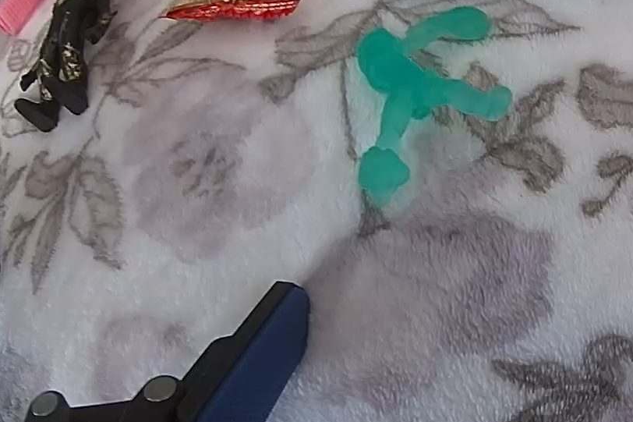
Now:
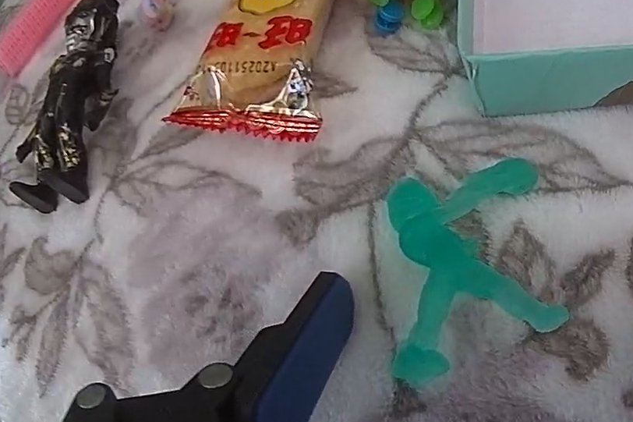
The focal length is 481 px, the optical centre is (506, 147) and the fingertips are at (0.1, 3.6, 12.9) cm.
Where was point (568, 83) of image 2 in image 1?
out of view
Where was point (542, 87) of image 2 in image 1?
out of view
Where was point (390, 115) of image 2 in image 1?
out of view
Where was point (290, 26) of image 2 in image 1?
out of view
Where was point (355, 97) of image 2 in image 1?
out of view
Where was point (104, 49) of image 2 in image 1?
out of view
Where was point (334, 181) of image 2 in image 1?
[310, 48]
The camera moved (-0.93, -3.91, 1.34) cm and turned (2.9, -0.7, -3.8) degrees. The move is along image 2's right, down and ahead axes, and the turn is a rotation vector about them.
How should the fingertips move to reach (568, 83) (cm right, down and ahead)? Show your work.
Same point in image 1: out of view, so can't triangulate
Depth: about 13.5 cm
Right of the camera = (x - centre x) * depth / focal length = (568 - 506) * 13.5 / 481 = 1.7 cm
Down from the camera = (y - centre y) * depth / focal length = (83 - 147) * 13.5 / 481 = -1.8 cm
Offset = (right, down, depth) - fingertips = (1.7, -1.8, 13.5) - (0.1, 3.6, 12.9) = (1.6, -5.4, 0.6) cm
Between the fingers? no
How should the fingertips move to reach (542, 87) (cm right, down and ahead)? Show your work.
Same point in image 1: out of view, so can't triangulate
Depth: about 13.6 cm
Right of the camera = (x - centre x) * depth / focal length = (542 - 506) * 13.6 / 481 = 1.0 cm
Down from the camera = (y - centre y) * depth / focal length = (87 - 147) * 13.6 / 481 = -1.7 cm
Offset = (right, down, depth) - fingertips = (1.0, -1.7, 13.6) - (0.1, 3.6, 12.9) = (0.9, -5.3, 0.7) cm
Between the fingers? no
